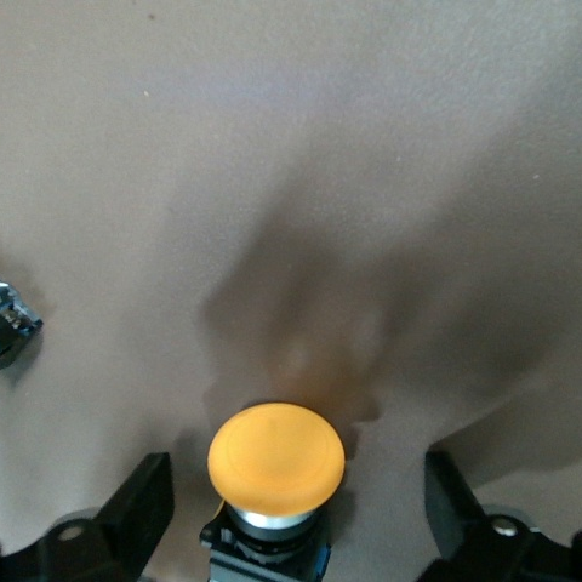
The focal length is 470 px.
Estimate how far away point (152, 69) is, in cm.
11.9
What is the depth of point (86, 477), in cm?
19.4
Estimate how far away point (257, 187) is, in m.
0.12
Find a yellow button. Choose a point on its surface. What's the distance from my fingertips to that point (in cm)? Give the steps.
Where the fingertips would meet: pixel (298, 463), depth: about 16.4 cm
Yellow button: pixel (275, 457), depth: about 13.0 cm
Ahead = object depth - fingertip depth = 13.0 - 16.4 = -3.4 cm
Right of the fingertips: about -0.4 cm
Down from the fingertips: about -1.4 cm
Distance = sqrt(ahead^2 + right^2 + down^2) = sqrt((-3.4)^2 + (-0.4)^2 + (-1.4)^2) = 3.7 cm
